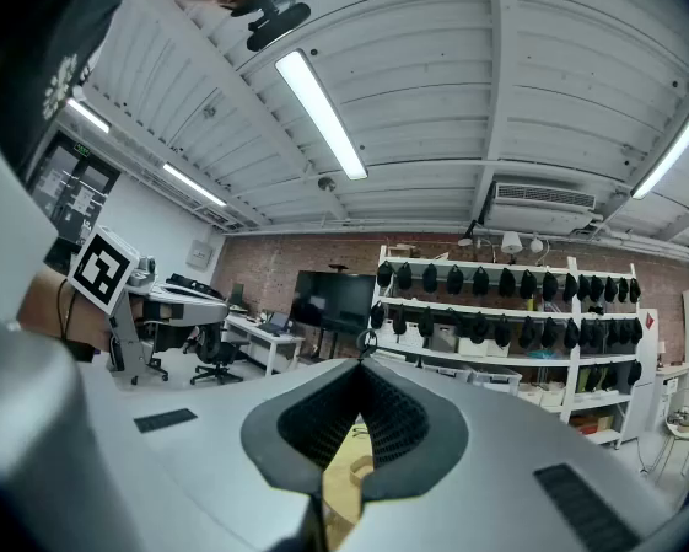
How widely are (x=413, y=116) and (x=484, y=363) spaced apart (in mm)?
2382

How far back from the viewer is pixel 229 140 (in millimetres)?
1873

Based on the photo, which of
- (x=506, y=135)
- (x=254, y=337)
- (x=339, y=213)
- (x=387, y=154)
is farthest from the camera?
(x=254, y=337)

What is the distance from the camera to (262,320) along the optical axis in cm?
314.3

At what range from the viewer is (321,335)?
2.346m

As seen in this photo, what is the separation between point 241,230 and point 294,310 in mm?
3263

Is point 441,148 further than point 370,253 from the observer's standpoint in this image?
No

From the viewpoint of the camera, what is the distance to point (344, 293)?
2245 millimetres

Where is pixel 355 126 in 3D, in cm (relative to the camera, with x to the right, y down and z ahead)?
(8.1, -142.4, 147.6)

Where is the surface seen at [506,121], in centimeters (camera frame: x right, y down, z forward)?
(118.7, -116.0, 83.0)

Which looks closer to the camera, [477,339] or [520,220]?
[477,339]

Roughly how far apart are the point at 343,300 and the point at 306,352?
3.627ft

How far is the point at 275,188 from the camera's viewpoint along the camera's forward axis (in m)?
2.812

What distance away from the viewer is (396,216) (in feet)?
9.390

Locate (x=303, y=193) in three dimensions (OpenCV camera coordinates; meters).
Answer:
(-0.656, -1.298, 2.789)

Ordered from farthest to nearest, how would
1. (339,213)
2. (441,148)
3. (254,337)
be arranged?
(254,337)
(339,213)
(441,148)

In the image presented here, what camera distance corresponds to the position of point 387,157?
1774 millimetres

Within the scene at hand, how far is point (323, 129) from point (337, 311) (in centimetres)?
187.0

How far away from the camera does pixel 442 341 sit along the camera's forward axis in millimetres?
1441

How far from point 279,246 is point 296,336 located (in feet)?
6.105

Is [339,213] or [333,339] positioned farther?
[339,213]

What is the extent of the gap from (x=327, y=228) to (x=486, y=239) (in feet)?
7.936

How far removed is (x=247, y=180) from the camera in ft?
8.838
